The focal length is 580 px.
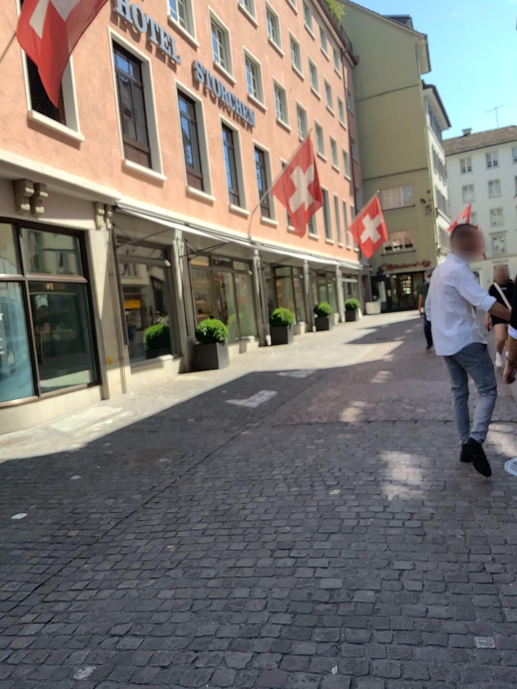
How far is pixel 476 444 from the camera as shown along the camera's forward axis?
411 cm

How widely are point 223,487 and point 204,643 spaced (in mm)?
2023

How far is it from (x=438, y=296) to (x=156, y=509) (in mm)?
2487

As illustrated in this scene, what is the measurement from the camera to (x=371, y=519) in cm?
338

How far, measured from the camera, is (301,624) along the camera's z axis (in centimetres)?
234

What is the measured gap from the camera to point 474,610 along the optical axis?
7.69ft

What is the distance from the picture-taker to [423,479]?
4.02m

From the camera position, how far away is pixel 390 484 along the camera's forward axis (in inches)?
156

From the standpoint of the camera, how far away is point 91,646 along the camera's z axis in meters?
2.38

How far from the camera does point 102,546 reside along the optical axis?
3.46 meters

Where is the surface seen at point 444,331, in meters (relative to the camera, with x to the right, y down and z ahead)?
(1.31, -0.08, 4.10)

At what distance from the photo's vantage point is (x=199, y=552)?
3.20m

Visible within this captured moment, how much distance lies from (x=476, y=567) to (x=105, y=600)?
5.77 feet

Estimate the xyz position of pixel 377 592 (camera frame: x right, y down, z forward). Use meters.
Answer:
(0.52, 1.10, 2.54)

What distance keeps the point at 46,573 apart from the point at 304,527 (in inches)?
57.4

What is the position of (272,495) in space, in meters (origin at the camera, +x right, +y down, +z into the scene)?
(0.09, 1.06, 4.01)
